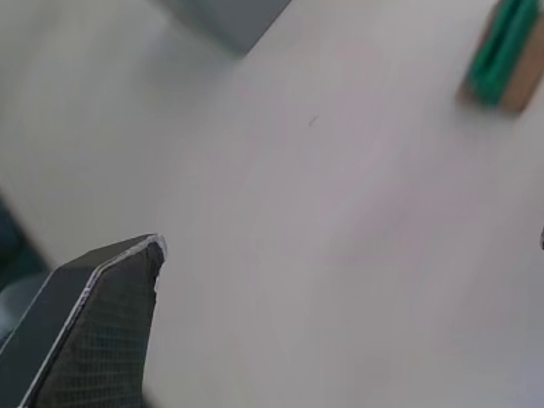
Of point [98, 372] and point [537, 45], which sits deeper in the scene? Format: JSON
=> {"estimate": "point [537, 45]"}
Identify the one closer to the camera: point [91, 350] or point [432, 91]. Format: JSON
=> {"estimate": "point [91, 350]"}
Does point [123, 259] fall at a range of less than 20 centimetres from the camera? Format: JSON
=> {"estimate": true}
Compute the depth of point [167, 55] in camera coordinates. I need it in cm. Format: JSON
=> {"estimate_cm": 29.4}
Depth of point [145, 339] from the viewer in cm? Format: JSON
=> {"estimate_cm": 9.3}
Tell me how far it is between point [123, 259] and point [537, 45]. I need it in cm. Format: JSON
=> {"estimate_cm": 16.7}
